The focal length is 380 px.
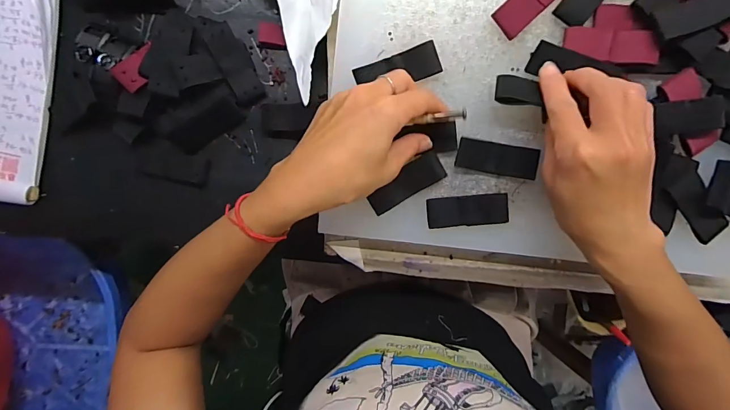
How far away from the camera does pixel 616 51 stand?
0.288 metres

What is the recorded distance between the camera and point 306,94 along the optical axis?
0.328 m

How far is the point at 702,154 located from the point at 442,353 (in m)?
0.268

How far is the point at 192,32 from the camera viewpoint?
0.334 meters

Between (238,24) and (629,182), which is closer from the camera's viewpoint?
(629,182)

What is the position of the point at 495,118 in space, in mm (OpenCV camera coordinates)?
(108, -71, 314)

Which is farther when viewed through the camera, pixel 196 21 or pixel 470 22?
pixel 196 21

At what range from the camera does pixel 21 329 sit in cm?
67.9

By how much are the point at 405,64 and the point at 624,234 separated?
0.199 meters

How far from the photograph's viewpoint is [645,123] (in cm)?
25.0

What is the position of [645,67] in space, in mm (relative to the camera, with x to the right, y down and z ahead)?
(213, -105, 289)

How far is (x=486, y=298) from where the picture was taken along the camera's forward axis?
0.450 metres

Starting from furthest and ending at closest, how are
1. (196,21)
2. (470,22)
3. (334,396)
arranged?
(196,21) → (470,22) → (334,396)

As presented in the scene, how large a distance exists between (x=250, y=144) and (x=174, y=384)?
209 mm

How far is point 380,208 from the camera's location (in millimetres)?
317

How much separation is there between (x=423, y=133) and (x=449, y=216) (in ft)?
0.240

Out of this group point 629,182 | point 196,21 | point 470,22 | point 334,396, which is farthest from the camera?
point 196,21

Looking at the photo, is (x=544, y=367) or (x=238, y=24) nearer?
(x=238, y=24)

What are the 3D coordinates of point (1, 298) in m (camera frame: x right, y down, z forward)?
(-0.641, 0.164, 0.670)

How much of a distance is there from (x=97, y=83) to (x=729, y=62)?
50.9cm

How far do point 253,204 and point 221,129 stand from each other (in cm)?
13.8

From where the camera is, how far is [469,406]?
0.272m

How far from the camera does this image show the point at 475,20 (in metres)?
0.299
